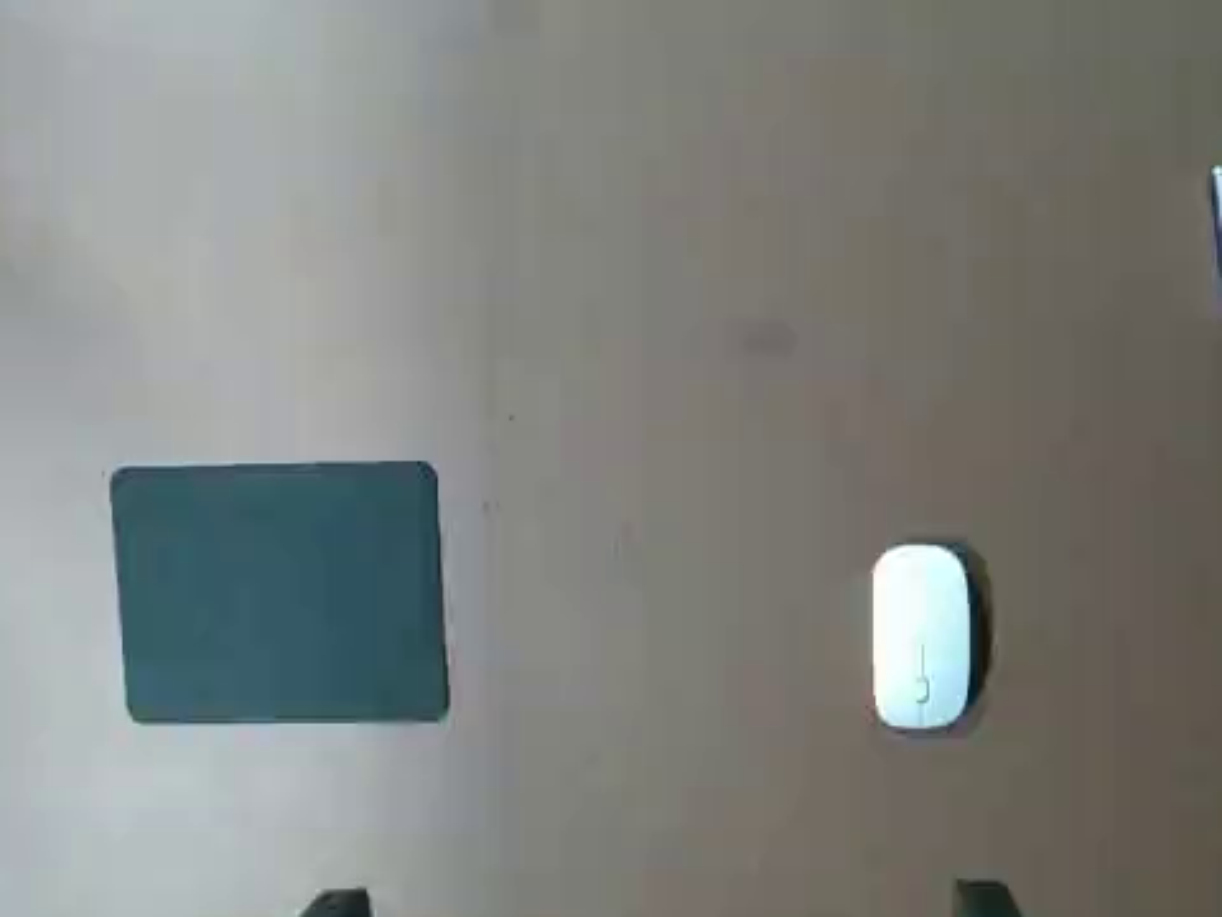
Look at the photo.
Q1. 0.044 metres: is the white mouse wider than that? (Y/N)
A1. Y.

Q2. Give me the range from the camera to the white mouse. Give it in m. Leave out the unit.
A2. 0.598

Q3. Work out how long the white mouse is. Give it in m. Leave out the unit.
A3. 0.113

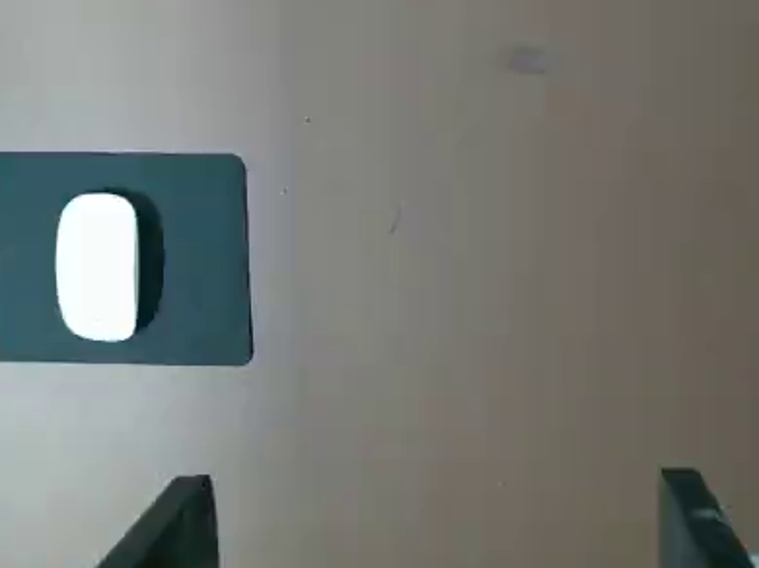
Q4. Give me the range from the camera to the white mouse. Give it in m. Leave out the unit.
A4. 0.555

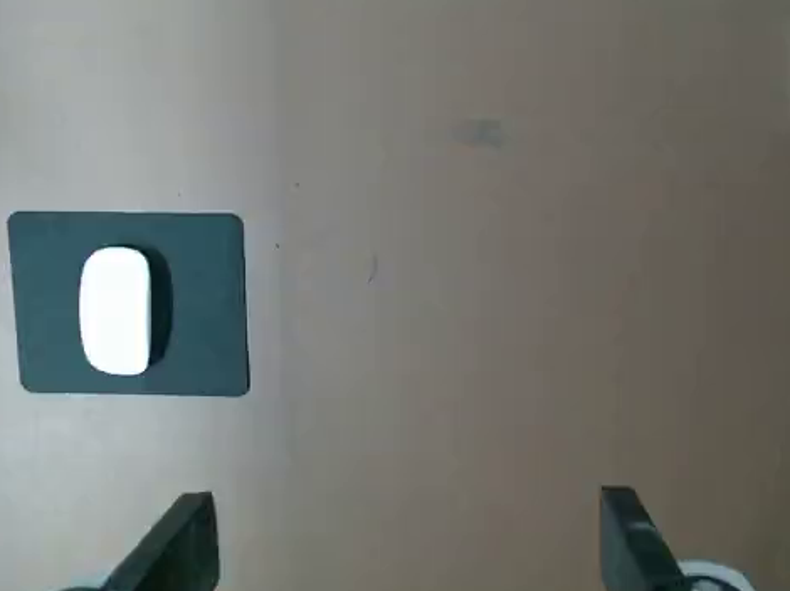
Q5. Give me the range from the camera to the white mouse. Give it in m. Leave out the unit.
A5. 0.554

